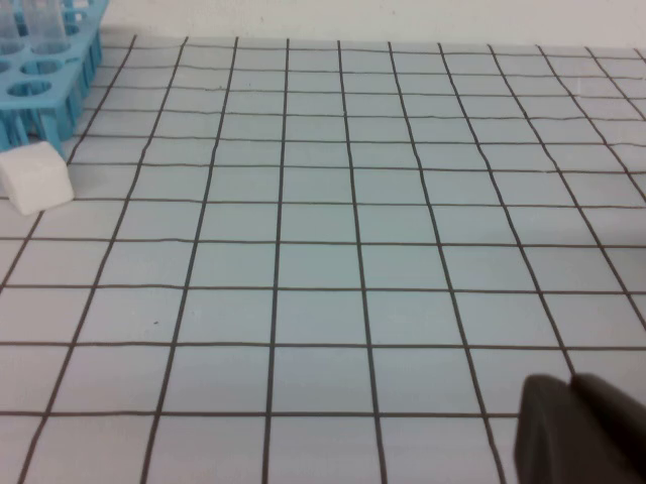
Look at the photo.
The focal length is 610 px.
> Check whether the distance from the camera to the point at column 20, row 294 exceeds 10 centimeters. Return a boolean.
true
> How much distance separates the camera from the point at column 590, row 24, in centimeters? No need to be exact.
The depth is 55 centimeters.
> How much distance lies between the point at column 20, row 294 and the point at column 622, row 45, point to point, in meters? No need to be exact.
About 0.54 meters.
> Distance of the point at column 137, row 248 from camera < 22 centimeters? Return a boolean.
false
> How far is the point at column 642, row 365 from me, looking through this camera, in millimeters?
Estimated at 293 millimeters.
